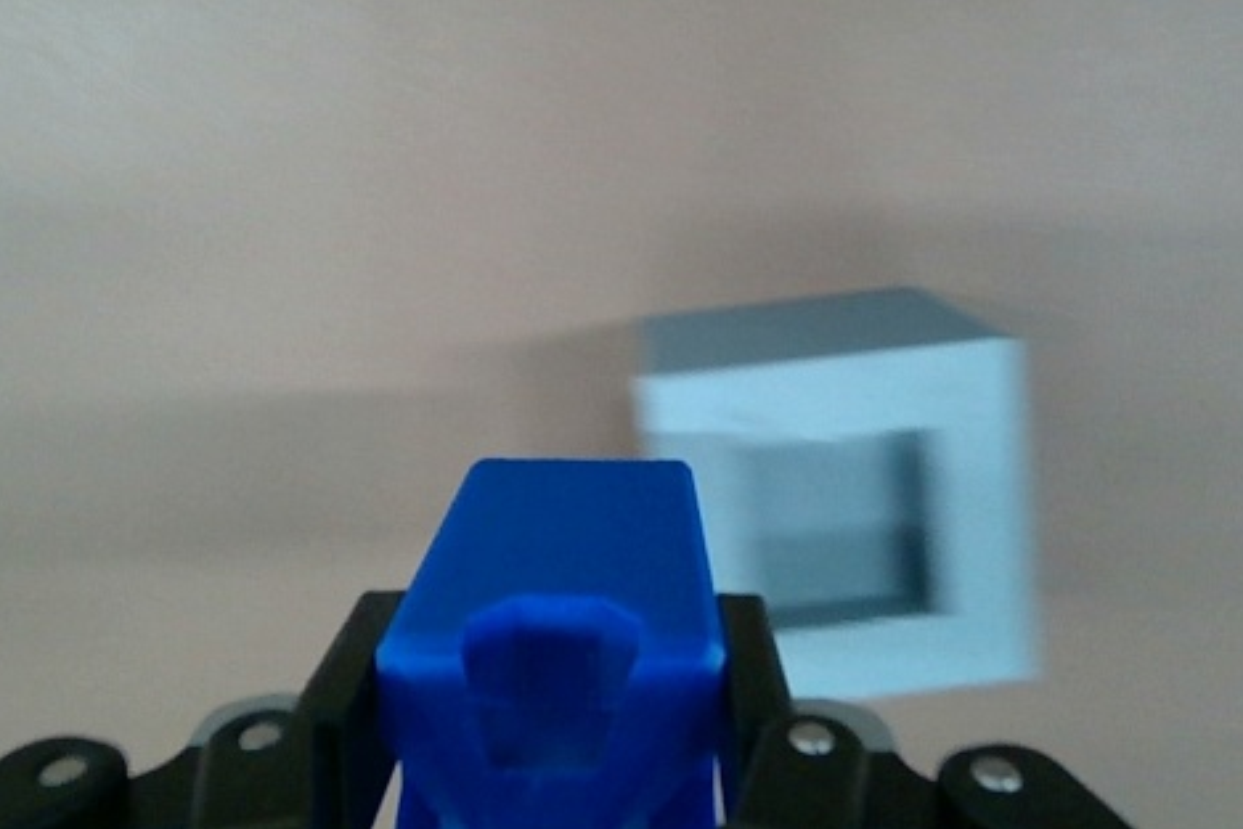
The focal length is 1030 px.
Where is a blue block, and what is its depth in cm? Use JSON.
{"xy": [549, 663], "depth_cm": 14.0}
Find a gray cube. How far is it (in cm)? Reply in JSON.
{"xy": [849, 430], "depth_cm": 25.2}
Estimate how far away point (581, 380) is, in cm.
32.7
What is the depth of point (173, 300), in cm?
31.7
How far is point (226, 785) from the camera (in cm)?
9.7
